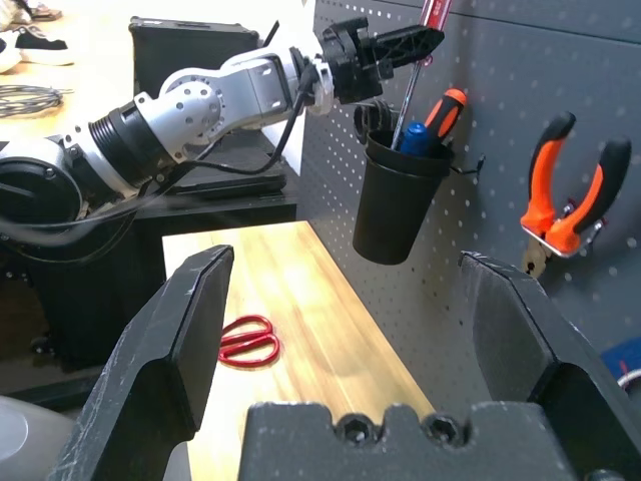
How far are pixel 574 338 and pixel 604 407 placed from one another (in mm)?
16

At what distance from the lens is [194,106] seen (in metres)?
0.30

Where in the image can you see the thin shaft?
(410,95)

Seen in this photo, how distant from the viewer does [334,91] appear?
33.0 centimetres

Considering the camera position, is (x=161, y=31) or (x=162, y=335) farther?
(x=161, y=31)

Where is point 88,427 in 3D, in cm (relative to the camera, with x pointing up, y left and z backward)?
(-3.1, 3.8, -6.6)

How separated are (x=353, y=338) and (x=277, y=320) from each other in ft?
0.37

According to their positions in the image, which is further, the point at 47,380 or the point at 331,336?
the point at 47,380

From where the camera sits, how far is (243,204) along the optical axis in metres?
1.05

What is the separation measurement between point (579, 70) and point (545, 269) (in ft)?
0.48

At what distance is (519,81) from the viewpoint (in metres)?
0.33

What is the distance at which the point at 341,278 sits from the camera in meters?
0.69

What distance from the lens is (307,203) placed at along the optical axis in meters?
0.82

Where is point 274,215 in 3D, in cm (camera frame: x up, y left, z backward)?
(7.1, 11.0, -109.9)

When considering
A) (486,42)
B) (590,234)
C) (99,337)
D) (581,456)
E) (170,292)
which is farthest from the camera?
(99,337)

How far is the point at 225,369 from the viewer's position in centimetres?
50.9

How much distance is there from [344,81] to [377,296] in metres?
0.35

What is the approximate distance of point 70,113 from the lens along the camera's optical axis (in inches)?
37.38
